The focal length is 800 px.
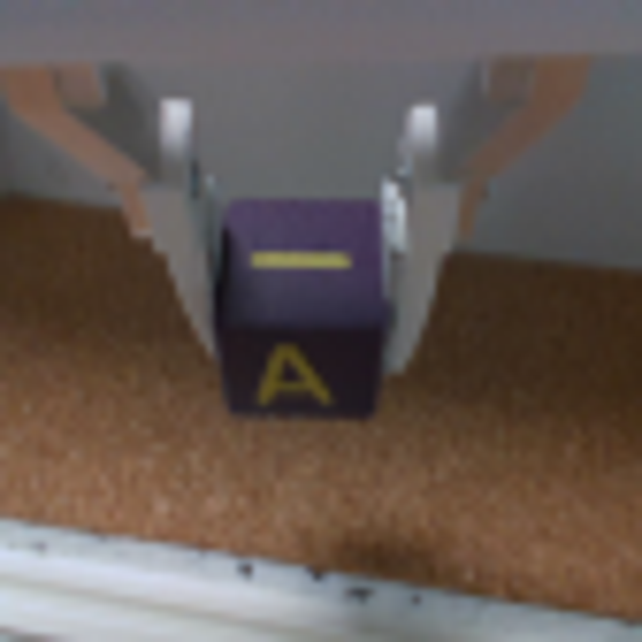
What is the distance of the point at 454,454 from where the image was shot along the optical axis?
0.293 meters

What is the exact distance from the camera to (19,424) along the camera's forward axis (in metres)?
0.293

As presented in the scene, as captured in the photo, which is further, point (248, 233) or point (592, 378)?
point (592, 378)

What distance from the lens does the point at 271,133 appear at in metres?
0.517

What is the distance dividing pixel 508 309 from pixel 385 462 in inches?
6.48

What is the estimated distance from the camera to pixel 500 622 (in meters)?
0.233

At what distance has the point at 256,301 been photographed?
18.1 centimetres

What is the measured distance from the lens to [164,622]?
231mm

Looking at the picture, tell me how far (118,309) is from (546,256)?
0.265 m

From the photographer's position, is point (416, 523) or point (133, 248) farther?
point (133, 248)

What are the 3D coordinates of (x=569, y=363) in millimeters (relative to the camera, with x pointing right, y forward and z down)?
(110, 369, 19)

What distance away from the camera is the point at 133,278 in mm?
425

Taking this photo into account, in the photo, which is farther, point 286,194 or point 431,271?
point 286,194

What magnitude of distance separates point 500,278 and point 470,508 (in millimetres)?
222

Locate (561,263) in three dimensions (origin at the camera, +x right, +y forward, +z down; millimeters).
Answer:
(142, 494, -36)

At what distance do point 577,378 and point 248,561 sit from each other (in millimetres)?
182

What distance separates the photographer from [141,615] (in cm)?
23.2

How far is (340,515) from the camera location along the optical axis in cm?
25.7

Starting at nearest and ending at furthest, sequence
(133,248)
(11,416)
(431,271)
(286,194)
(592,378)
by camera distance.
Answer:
1. (431,271)
2. (11,416)
3. (592,378)
4. (133,248)
5. (286,194)

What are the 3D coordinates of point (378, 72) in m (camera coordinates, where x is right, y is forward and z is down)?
(0.030, 0.488, -0.151)

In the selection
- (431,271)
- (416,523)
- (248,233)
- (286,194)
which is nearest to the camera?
(431,271)

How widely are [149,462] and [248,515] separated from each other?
0.044 metres

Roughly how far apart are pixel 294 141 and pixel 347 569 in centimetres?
34.0
